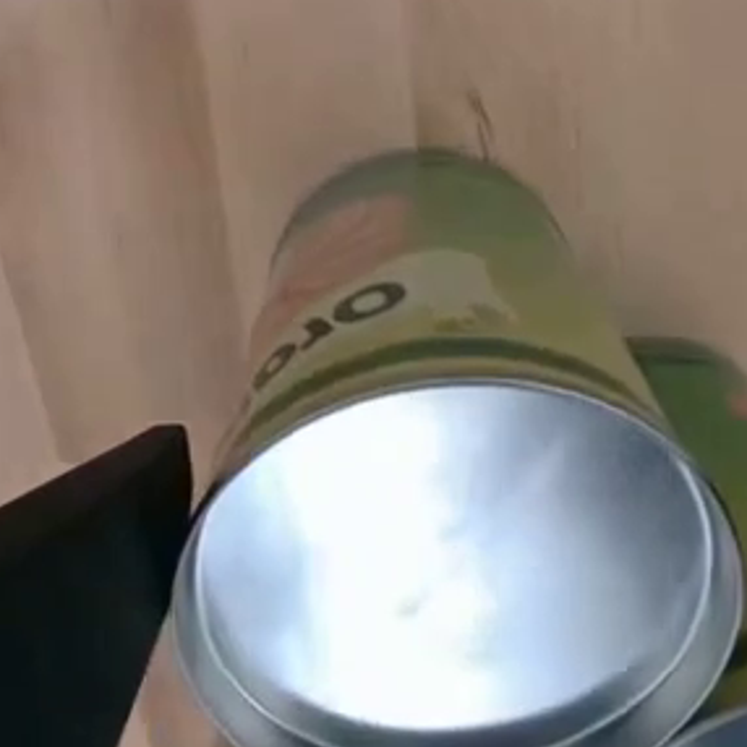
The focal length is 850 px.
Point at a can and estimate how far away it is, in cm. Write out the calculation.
Pixel: (460, 581)
Opposite edges: (220, 462), (688, 462)
Span in the image = 688 − 220 = 468 px
Actual span ≈ 5.3 cm
Depth = focal length × actual span ÷ span in the image = 850 × 5.3 ÷ 468 = 9.6 cm
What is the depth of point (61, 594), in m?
0.073
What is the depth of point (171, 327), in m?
0.186
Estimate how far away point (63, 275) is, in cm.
18.0
